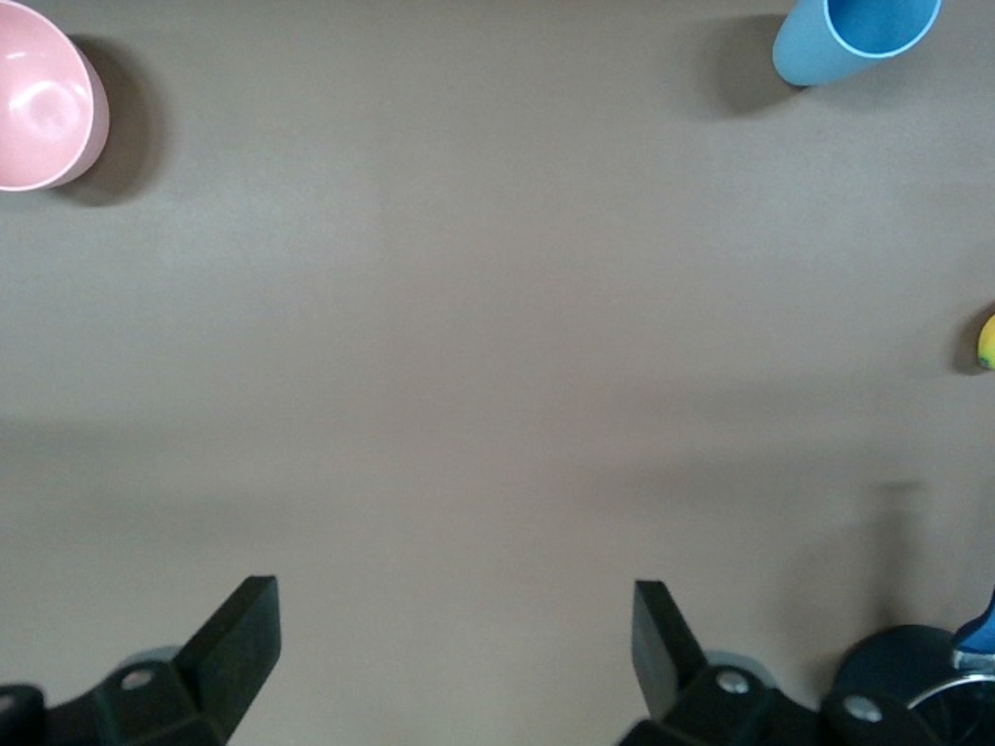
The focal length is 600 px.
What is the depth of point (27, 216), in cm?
51.2
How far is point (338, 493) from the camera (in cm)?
55.4
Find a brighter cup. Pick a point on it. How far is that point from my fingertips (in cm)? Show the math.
Where the fingertips would meet: at (462, 594), depth ≈ 16.4 cm
Brighter cup: at (830, 39), depth ≈ 39.9 cm
Ahead = object depth - fingertip depth = 39.9 - 16.4 = 23.5 cm
Right of the fingertips ≈ 23.2 cm
Down from the fingertips ≈ -28.5 cm
Straight-line distance = sqrt(ahead^2 + right^2 + down^2) = sqrt(23.5^2 + 23.2^2 + (-28.5)^2) = 43.6 cm
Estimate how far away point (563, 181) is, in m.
0.51
